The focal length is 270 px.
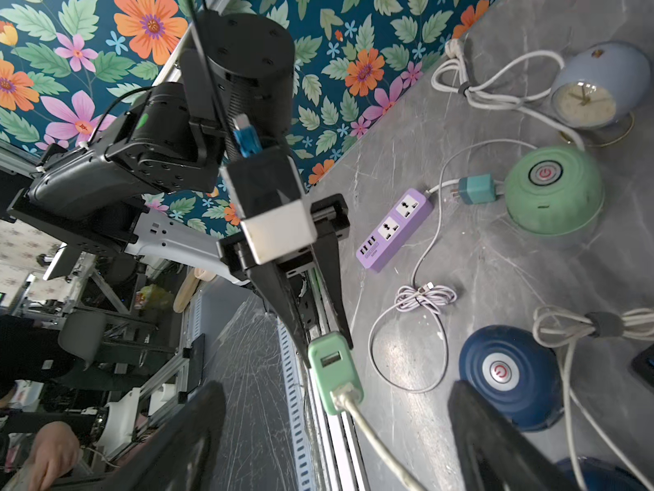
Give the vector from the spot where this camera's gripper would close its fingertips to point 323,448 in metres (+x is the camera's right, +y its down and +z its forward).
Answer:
(-0.007, 0.266, 0.368)

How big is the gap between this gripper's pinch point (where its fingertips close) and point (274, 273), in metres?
0.109

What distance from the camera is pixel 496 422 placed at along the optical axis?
0.073m

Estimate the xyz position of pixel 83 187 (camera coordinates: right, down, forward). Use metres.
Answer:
(-0.241, -0.054, 0.271)

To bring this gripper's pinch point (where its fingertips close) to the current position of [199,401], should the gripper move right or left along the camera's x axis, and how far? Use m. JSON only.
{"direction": "left", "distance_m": 0.044}

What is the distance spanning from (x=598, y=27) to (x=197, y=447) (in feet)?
2.245

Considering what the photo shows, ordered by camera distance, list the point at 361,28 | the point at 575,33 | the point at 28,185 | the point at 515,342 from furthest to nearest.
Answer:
the point at 361,28 → the point at 575,33 → the point at 28,185 → the point at 515,342

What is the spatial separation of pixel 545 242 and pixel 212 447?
1.415 feet

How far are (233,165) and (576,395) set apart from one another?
39.9 cm

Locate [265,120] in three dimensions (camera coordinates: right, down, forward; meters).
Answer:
(-0.042, -0.080, 0.187)

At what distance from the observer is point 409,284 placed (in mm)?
471

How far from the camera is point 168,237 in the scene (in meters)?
0.426

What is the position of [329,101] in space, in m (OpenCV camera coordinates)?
(0.006, -0.343, 0.692)

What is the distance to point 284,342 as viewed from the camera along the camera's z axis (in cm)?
61.4

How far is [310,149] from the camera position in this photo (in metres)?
0.770

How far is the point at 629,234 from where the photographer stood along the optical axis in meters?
0.313

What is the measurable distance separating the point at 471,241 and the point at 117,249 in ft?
1.703

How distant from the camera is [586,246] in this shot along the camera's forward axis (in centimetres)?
33.5

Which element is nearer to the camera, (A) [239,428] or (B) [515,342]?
(B) [515,342]

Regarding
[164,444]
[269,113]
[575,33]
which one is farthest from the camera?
[575,33]

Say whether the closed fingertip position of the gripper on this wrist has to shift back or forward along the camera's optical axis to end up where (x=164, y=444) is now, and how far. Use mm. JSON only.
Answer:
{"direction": "back", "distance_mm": 20}

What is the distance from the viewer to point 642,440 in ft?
0.850

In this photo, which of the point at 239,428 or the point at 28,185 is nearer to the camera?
the point at 28,185

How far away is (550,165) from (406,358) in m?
0.301

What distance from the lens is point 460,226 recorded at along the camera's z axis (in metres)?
0.448

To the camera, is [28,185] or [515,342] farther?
[28,185]

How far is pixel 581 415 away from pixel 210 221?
837mm
